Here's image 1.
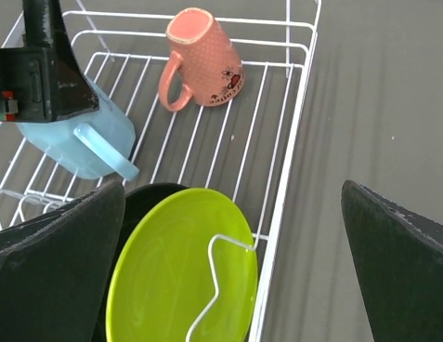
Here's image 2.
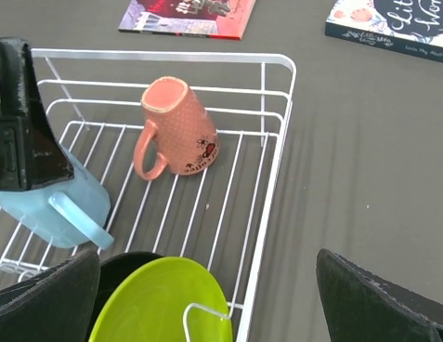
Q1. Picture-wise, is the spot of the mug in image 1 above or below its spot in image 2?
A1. Above.

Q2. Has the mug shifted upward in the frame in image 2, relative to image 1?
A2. No.

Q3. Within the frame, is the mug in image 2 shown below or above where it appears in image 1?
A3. Below.

